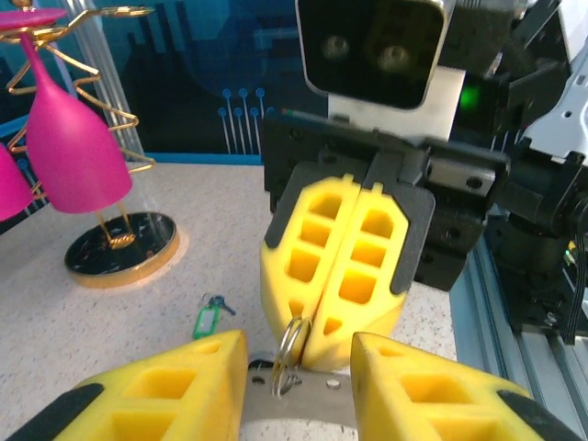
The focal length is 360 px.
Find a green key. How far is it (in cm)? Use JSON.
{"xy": [206, 322], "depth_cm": 40.1}
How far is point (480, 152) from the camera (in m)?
0.14
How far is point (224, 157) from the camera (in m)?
0.80
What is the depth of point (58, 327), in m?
0.41
